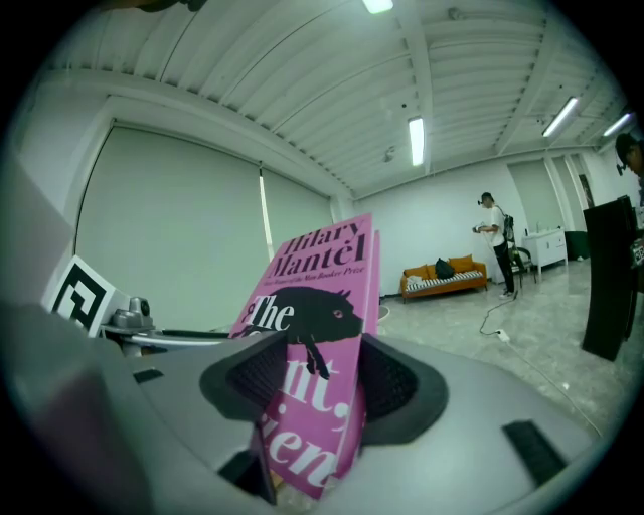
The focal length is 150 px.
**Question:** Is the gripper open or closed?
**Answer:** The gripper is closed around a book.

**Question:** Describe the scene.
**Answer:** A gripper holds a Hilary Mantel book in a bright, white-walled room with pale blinds and ceiling lights. In the background, a person stands near a sofa and a white cabinet, and another person is partly visible at the right edge. A cable runs across the grey floor.

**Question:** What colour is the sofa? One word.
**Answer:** Orange

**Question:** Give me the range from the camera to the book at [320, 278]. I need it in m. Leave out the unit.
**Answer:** 0.13

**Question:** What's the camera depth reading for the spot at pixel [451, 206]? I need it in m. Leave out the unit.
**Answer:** 2.65

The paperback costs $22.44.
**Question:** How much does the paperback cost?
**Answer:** The paperback costs $22.44.

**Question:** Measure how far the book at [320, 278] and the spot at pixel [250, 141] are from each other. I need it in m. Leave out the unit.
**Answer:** 2.05

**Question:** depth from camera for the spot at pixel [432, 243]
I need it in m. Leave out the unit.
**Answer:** 2.95

